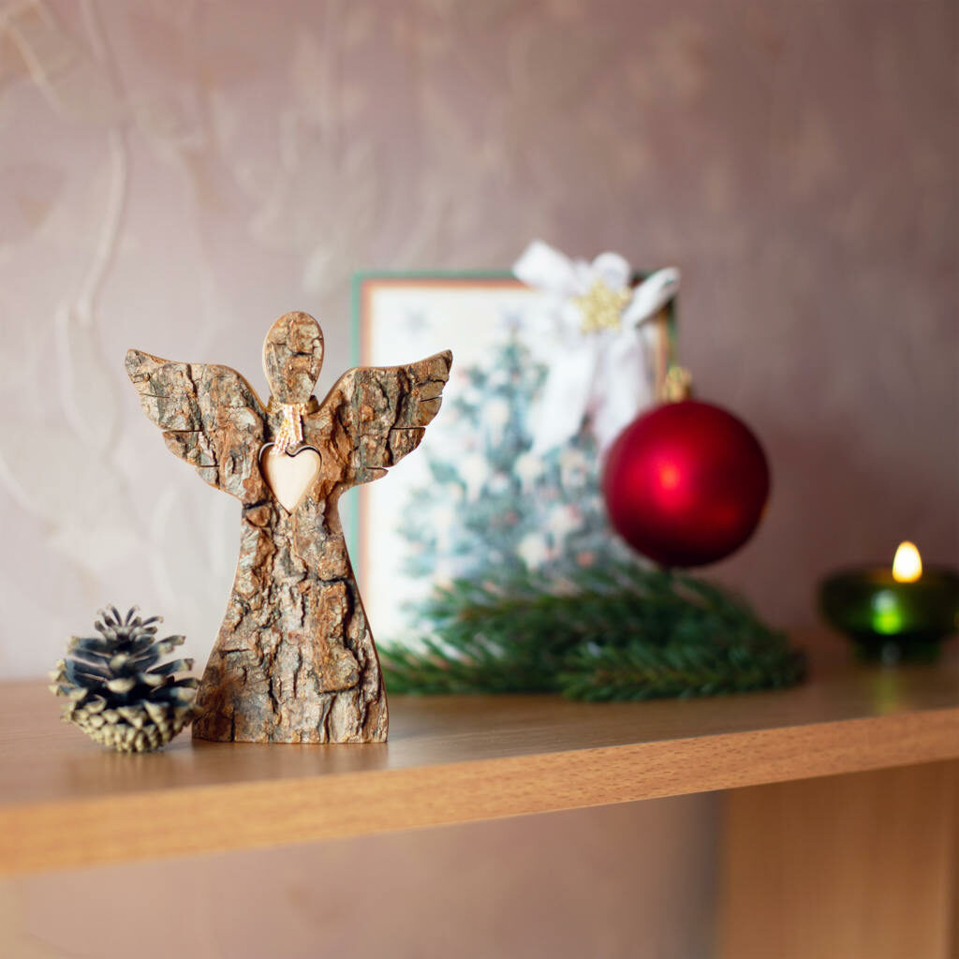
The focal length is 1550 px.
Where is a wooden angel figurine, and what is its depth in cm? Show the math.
Location: (290, 525)
Edge pixels: (287, 313), (296, 742)
Span in the image = √((296 - 287)² + (742 - 313)²) = 429 px
Real span ≈ 15.6 cm
Depth = focal length × real span / span in the image = 1550 × 15.6 / 429 = 56.4 cm
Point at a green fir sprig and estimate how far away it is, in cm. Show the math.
Location: (592, 639)
Edge pixels: (388, 644), (802, 653)
Span in the image = √((802 - 388)² + (653 - 644)²) = 414 px
Real span ≈ 18.4 cm
Depth = focal length × real span / span in the image = 1550 × 18.4 / 414 = 68.9 cm
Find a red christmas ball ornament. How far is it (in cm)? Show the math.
Location: (686, 482)
Edge pixels: (623, 536), (749, 429)
Span in the image = √((749 - 623)² + (536 - 429)²) = 165 px
Real span ≈ 7.4 cm
Depth = focal length × real span / span in the image = 1550 × 7.4 / 165 = 69.5 cm
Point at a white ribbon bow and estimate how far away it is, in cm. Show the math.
Location: (592, 342)
Edge pixels: (599, 450), (601, 253)
Span in the image = √((601 - 599)² + (450 - 253)²) = 197 px
Real span ≈ 9.4 cm
Depth = focal length × real span / span in the image = 1550 × 9.4 / 197 = 74.0 cm
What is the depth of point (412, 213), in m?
0.770
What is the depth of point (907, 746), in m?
0.618
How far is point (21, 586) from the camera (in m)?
0.694
